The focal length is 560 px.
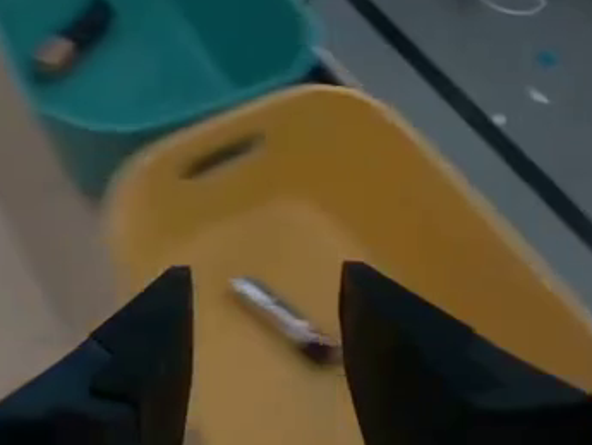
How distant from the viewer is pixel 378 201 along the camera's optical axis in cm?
20.4

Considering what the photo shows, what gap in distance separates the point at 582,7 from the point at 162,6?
1962 mm

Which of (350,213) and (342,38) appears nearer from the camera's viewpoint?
(350,213)

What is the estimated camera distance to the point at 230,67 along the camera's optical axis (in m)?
0.241

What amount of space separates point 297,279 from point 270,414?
50mm

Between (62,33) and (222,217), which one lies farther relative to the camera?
(62,33)

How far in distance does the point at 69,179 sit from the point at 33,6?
100 mm

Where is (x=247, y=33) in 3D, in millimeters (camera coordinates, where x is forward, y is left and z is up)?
(226, 20, 77)

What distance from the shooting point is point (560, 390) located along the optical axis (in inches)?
2.63

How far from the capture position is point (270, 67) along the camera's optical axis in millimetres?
218

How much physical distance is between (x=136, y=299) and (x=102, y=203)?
5.35 inches

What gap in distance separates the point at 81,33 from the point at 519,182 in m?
1.348

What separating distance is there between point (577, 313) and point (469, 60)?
1.581m

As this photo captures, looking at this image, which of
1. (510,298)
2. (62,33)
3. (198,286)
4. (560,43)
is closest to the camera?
(510,298)

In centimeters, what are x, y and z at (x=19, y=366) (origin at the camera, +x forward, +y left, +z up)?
(17.6, 9.1, -4.8)

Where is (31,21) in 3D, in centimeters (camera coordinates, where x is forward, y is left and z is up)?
(24.3, 12.4, 9.5)

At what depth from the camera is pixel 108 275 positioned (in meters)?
0.199

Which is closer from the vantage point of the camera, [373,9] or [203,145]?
[203,145]

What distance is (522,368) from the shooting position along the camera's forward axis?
0.071 meters

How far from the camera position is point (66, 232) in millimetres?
202

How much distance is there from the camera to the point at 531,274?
171 mm

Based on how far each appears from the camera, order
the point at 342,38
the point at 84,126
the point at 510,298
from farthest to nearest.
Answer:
the point at 342,38 > the point at 510,298 > the point at 84,126

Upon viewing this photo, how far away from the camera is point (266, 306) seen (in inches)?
7.99
